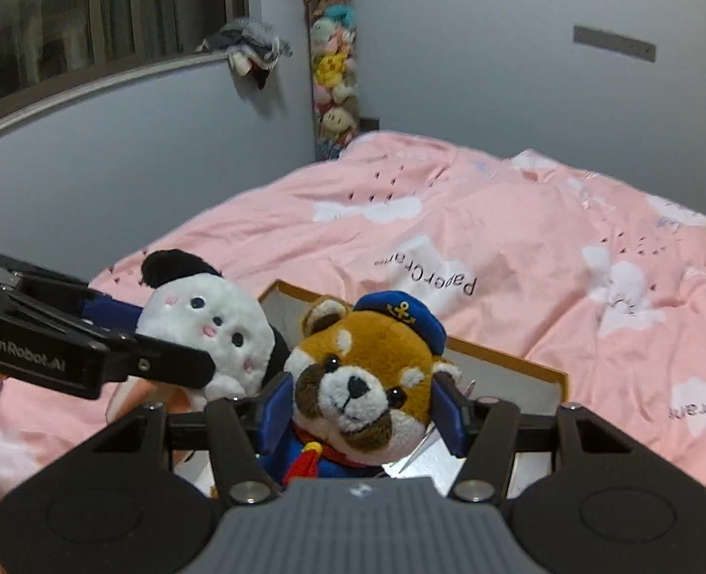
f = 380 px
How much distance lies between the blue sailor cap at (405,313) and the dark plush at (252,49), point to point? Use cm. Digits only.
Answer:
182.4
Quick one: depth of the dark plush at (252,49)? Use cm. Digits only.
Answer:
150.4
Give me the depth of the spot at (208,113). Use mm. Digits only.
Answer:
1524
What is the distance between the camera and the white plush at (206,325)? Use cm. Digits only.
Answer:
19.7
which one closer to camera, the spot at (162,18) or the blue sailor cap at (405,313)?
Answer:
blue sailor cap at (405,313)
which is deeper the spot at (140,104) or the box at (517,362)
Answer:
spot at (140,104)
